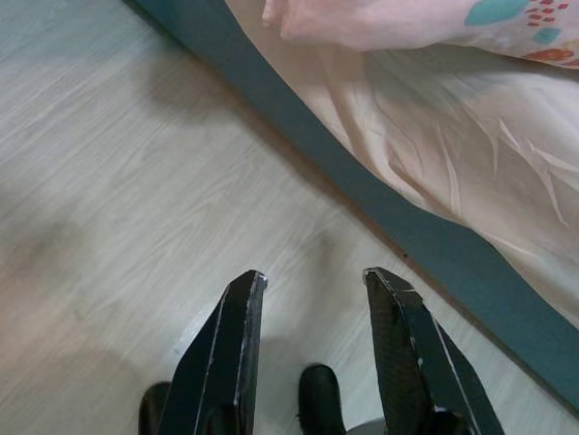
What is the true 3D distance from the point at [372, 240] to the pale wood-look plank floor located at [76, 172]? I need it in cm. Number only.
52.5
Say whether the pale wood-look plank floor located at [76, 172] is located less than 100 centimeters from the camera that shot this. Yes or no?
yes
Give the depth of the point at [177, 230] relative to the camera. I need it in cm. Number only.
68.2
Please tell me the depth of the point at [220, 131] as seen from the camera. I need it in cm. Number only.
74.8
